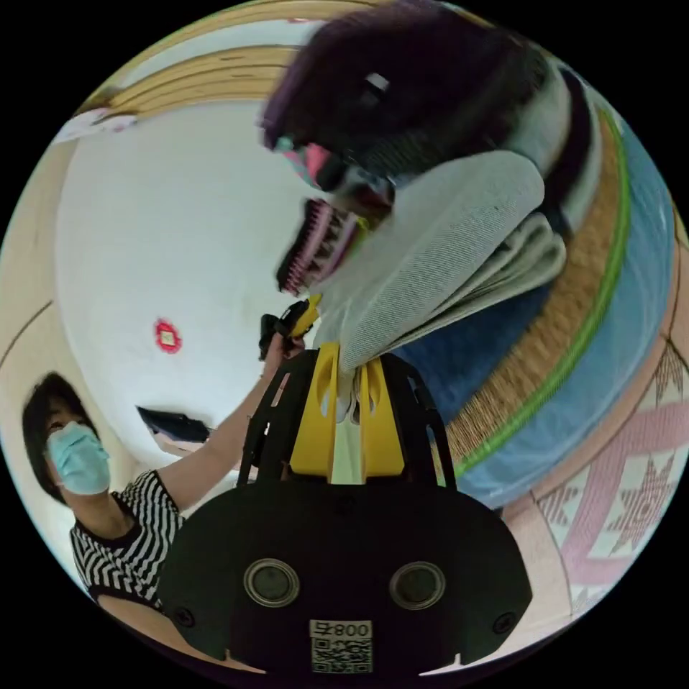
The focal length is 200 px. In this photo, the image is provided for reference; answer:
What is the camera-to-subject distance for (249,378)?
1.884 m

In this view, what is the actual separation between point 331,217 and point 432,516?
0.967 metres

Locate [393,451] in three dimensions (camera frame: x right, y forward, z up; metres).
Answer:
(0.017, 0.064, -0.038)

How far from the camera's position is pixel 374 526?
0.039 meters

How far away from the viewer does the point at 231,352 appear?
1.666 metres

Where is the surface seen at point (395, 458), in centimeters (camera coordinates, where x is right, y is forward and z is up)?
(1.8, 6.2, -3.9)

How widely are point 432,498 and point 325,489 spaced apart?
3.1cm

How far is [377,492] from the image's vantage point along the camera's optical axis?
47 mm

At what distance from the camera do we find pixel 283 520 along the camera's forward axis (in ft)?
0.131

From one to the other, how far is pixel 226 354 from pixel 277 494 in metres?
1.934

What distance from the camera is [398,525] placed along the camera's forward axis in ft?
0.128

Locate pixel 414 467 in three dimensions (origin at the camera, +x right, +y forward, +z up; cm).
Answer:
(2.4, 5.9, -4.1)

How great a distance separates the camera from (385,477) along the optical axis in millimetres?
58

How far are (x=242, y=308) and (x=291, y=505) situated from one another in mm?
1628

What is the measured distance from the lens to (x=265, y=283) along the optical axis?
1359mm

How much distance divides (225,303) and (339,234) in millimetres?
1052

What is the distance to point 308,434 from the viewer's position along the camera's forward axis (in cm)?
7.0
